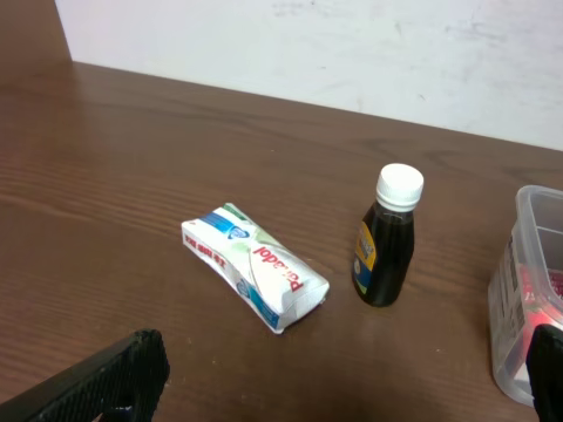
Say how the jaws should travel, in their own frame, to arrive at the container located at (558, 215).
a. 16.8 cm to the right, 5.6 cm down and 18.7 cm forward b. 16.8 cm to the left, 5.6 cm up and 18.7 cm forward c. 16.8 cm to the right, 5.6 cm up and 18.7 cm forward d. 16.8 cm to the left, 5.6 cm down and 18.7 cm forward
a
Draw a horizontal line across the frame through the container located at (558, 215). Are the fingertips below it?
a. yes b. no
a
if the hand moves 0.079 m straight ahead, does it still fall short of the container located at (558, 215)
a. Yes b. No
a
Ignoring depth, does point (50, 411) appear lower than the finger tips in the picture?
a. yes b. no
a
